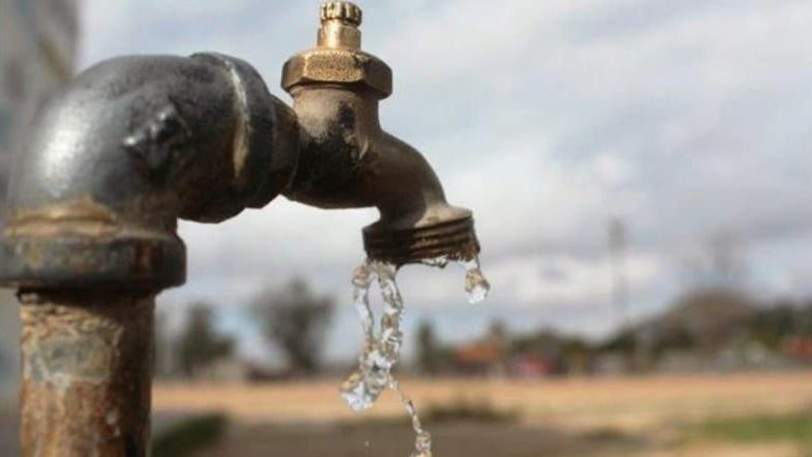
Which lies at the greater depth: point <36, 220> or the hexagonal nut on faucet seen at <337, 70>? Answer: The hexagonal nut on faucet seen at <337, 70>
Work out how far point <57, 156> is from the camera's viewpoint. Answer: ~36.5 cm
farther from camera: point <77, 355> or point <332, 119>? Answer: Point <332, 119>
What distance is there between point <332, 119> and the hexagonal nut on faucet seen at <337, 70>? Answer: ~1.3 cm
